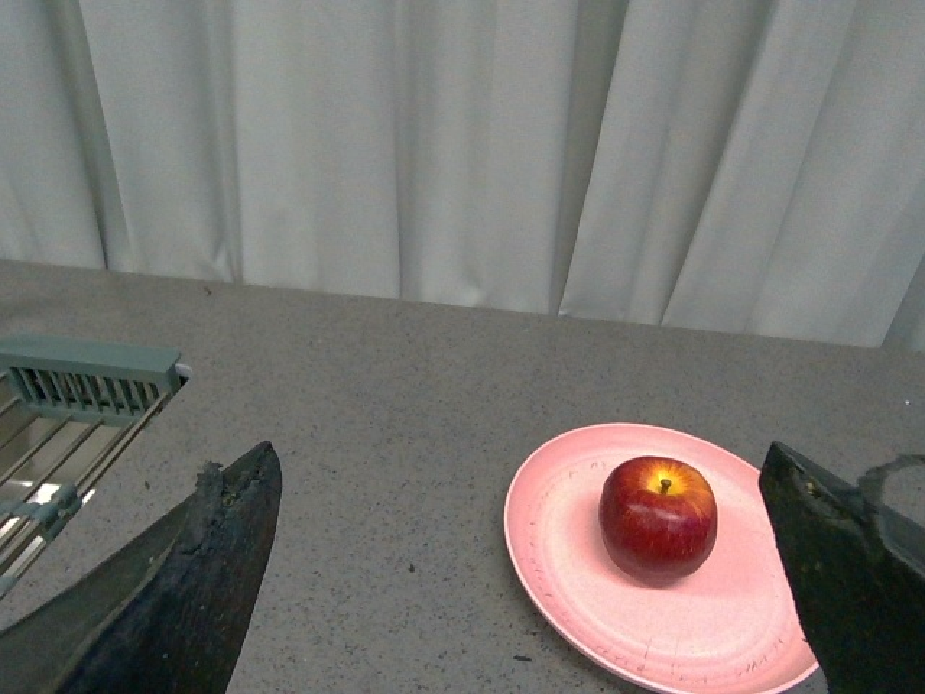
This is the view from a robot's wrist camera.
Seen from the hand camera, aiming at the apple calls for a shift down.
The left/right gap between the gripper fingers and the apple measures 0.115 metres to the right.
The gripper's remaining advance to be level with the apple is 0.188 metres.
